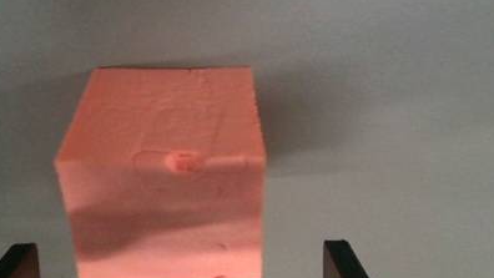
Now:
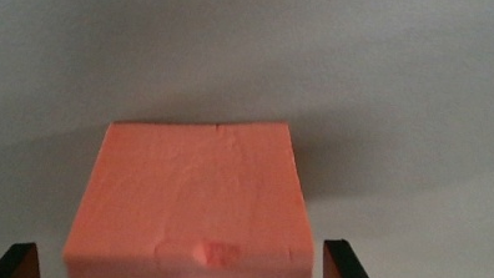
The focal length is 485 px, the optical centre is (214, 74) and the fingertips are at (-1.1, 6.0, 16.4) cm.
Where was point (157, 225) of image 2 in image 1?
[134, 141]
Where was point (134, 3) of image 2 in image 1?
out of view
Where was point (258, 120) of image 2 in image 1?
[226, 65]
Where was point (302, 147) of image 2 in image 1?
[273, 100]
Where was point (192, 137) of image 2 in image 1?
[167, 78]
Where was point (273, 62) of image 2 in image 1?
[244, 19]
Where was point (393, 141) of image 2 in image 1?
[362, 96]
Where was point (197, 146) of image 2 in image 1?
[171, 85]
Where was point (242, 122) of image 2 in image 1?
[211, 67]
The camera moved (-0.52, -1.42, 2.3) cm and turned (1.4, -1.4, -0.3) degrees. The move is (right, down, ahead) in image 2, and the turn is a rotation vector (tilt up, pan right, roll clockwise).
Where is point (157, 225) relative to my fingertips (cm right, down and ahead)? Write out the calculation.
In image 1: (134, 141)
Lens distortion: small
Corrected for the turn = (134, 141) rotated by (-1.4, 1.4, 0.3) degrees = (145, 152)
Disparity in y = 152 - 225 = -73 px
Pixels from centre = 152 - 74 = 78 px
Depth = (focal length * move down - pixels from centre * move ahead) / disparity = (485 * (-1.42) - 78 * 2.3) / (-73) = (-688.7 - 179.4) / (-73) = -868.1 / (-73) = 11.9 cm
Right of the camera = (x - centre x) * depth / focal length = (157 - 214) * 11.9 / 485 = -1.4 cm
Down from the camera = (y - centre y) * depth / focal length = (225 - 74) * 11.9 / 485 = 3.7 cm
From the fingertips = (right, down, depth) - fingertips = (-1.4, 3.7, 11.9) - (-1.1, 6.0, 16.4) = (-0.3, -2.3, -4.5) cm
Would closing now pinch that exact spot? no
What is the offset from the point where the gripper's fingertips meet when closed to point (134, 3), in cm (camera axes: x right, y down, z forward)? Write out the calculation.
In image 1: out of view, so can't triangulate
Estimated depth: about 15.4 cm
Right of the camera = (x - centre x) * depth / focal length = (134 - 214) * 15.4 / 485 = -2.5 cm
Down from the camera = (y - centre y) * depth / focal length = (3 - 74) * 15.4 / 485 = -2.3 cm
From the fingertips = (right, down, depth) - fingertips = (-2.5, -2.3, 15.4) - (-1.1, 6.0, 16.4) = (-1.4, -8.3, -1.0) cm
Would closing now pinch that exact spot? no
